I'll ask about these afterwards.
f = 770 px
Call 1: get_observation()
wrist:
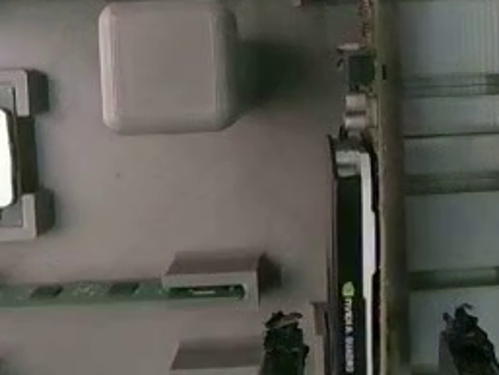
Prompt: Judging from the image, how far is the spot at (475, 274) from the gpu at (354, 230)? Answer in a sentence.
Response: From the spot at (475, 274) to the gpu at (354, 230) it is 10.4 cm.

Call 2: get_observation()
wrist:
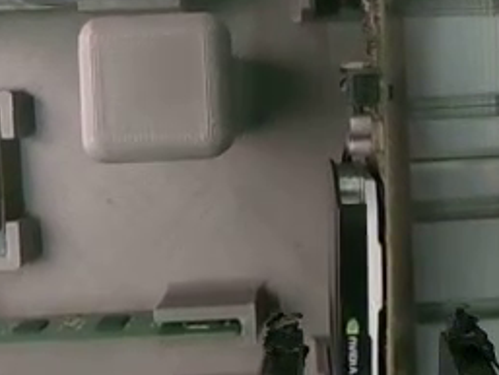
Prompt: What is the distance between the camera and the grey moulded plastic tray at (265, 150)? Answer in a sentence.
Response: From the lens, the grey moulded plastic tray at (265, 150) is about 29.1 cm away.

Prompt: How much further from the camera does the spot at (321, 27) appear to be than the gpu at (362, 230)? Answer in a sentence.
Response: Along the optical axis, the spot at (321, 27) lies beyond the gpu at (362, 230) by 6.9 cm.

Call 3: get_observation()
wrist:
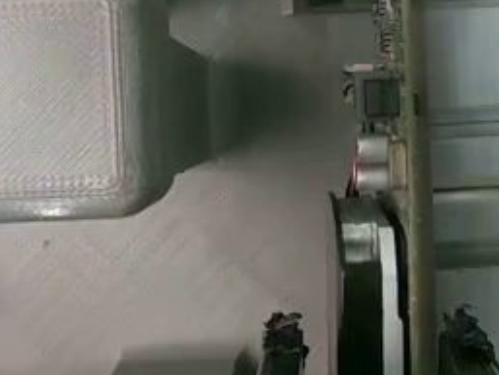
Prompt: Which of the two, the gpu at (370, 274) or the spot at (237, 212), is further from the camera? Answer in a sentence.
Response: Comparing the gpu at (370, 274) with the spot at (237, 212), the object at greater depth is the spot at (237, 212).

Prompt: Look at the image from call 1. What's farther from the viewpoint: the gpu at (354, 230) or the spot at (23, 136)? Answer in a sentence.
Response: As for the gpu at (354, 230) and the spot at (23, 136), the farther away is the spot at (23, 136).

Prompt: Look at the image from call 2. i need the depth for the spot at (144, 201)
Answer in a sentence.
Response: The z-distance from the camera to the spot at (144, 201) is 29.6 cm.

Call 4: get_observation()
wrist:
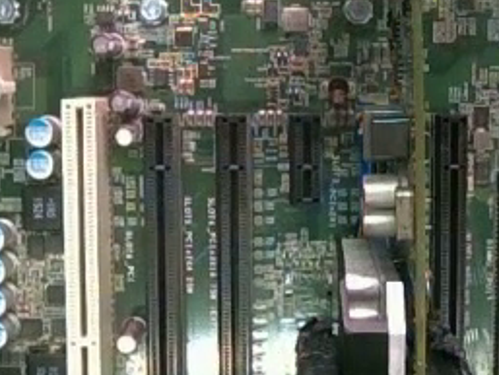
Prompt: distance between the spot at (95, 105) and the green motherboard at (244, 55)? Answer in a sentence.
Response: In the real scene, the spot at (95, 105) and the green motherboard at (244, 55) are separated by 4.3 cm, point to point.

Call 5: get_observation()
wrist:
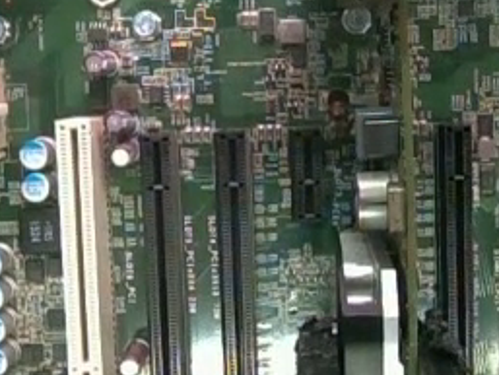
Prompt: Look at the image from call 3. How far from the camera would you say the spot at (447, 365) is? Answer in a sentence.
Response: Along the camera's viewing axis, the spot at (447, 365) is 14.3 cm out.

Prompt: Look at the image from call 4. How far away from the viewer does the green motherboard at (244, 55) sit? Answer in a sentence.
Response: The camera depth at the green motherboard at (244, 55) is 21.9 cm.

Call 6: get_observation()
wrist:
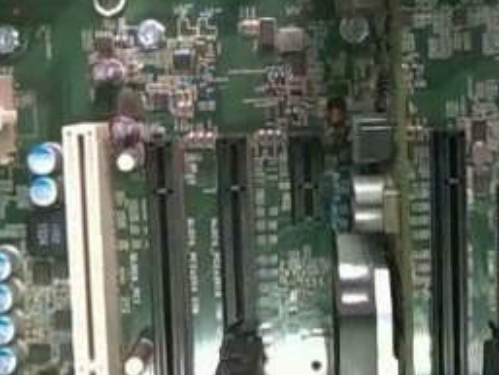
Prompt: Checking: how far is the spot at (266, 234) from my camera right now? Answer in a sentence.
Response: The camera sees the spot at (266, 234) at a depth of 22.7 cm.

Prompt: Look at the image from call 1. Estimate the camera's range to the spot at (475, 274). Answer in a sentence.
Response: Looking through the camera, the spot at (475, 274) is about 31.4 cm away.

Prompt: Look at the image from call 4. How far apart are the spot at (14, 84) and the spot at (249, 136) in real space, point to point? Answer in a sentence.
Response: The spot at (249, 136) lies at a distance from the spot at (14, 84) of about 6.6 cm.

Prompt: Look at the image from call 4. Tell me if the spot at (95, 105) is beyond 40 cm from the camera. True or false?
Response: false

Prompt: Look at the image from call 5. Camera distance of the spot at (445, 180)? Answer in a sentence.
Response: From the lens, the spot at (445, 180) is about 21.0 cm away.

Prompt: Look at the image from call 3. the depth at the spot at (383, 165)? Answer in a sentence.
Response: Seen from the camera, the spot at (383, 165) lies at a depth of 15.4 cm.

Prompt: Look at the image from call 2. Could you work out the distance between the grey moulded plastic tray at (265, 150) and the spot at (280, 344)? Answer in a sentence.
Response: From the grey moulded plastic tray at (265, 150) to the spot at (280, 344) it is 15.1 cm.

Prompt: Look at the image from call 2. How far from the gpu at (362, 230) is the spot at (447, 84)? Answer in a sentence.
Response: The direct distance between the spot at (447, 84) and the gpu at (362, 230) works out to 10.1 cm.

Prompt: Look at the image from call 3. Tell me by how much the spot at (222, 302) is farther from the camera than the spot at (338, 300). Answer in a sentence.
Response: With the spot at (338, 300) set to zero depth, the spot at (222, 302) sits at 7.9 cm.

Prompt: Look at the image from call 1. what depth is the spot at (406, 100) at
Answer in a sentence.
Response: The spot at (406, 100) lies at roughly 30.7 cm from the camera.

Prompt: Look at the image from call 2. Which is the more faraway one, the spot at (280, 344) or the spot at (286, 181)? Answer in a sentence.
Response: Depth comparison of the spot at (280, 344) and the spot at (286, 181): the farther is the spot at (286, 181).

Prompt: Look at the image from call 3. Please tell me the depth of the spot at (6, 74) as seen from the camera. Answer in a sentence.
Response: Seen from the camera, the spot at (6, 74) lies at a depth of 8.7 cm.

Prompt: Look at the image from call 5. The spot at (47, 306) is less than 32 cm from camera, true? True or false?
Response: true

